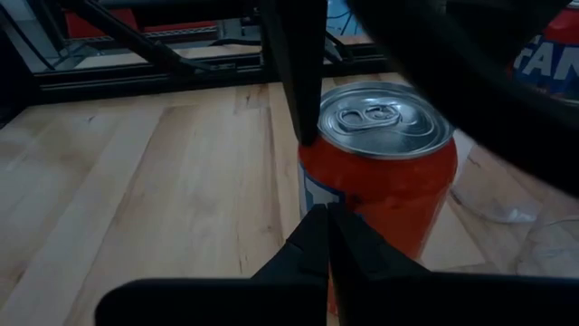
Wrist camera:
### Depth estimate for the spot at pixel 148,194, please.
~0.262 m

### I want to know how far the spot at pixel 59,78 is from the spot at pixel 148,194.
~0.306 m

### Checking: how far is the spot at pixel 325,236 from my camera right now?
~0.076 m

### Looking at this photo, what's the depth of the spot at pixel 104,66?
~0.456 m

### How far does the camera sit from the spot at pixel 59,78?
~0.424 m

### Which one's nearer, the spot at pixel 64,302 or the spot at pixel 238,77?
the spot at pixel 64,302

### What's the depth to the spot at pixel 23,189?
~0.275 m

